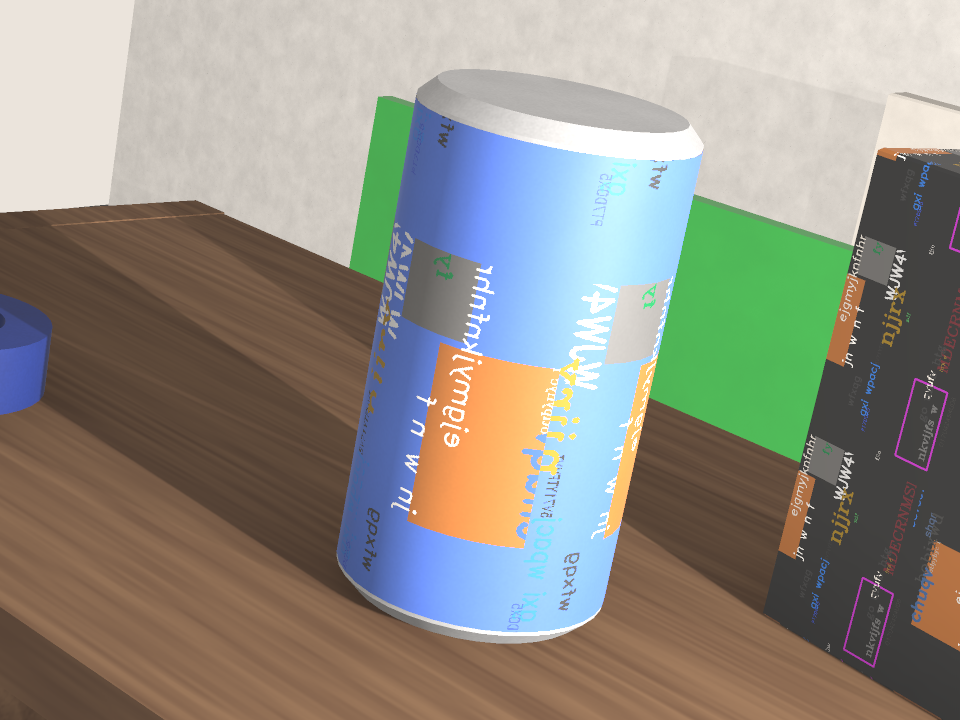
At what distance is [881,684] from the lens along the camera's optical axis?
0.463m

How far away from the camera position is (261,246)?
0.738m

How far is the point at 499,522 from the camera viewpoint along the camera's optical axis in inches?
17.00

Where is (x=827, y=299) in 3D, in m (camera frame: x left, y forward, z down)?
(-0.273, 1.518, -0.047)

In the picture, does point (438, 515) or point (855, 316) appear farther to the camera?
point (855, 316)

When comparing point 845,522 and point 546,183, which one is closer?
point 546,183

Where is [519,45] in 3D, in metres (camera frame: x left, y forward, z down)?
(-0.093, 4.561, -0.742)

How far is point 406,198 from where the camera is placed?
0.432m

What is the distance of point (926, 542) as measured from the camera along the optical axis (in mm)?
450

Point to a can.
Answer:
(514,352)

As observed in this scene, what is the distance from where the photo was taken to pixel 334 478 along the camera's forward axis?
52.5cm

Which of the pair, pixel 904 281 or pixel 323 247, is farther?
pixel 323 247

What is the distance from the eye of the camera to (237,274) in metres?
0.696

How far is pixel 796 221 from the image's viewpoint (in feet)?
13.211

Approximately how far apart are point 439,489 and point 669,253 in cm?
7.3

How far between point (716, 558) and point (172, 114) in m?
5.205

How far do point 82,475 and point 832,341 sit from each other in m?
0.192

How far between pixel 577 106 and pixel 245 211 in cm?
499.8
